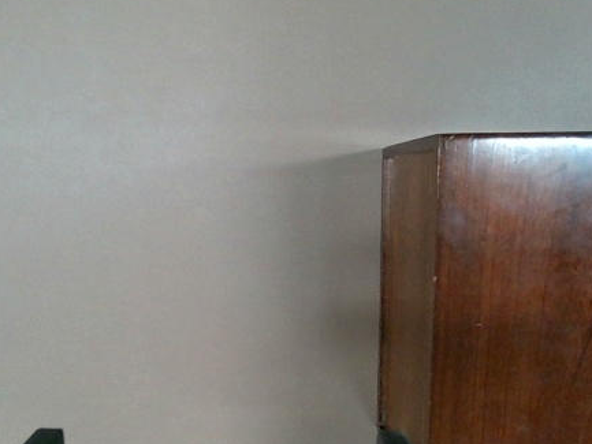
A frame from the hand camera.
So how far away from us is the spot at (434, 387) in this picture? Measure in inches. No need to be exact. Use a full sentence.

The spot at (434, 387) lies at roughly 17 in from the camera.

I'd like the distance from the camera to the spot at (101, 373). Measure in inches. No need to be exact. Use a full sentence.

The distance between the lens and the spot at (101, 373) is 25 in.

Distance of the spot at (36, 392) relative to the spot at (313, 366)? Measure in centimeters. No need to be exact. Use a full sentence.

The 3D distance between the spot at (313, 366) and the spot at (36, 392) comes to 35 cm.

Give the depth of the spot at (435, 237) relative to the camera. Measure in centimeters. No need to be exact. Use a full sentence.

In camera coordinates, the spot at (435, 237) has a depth of 43 cm.

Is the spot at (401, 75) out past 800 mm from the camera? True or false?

false

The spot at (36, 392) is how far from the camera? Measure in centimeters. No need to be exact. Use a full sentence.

The spot at (36, 392) lies at roughly 63 cm from the camera.

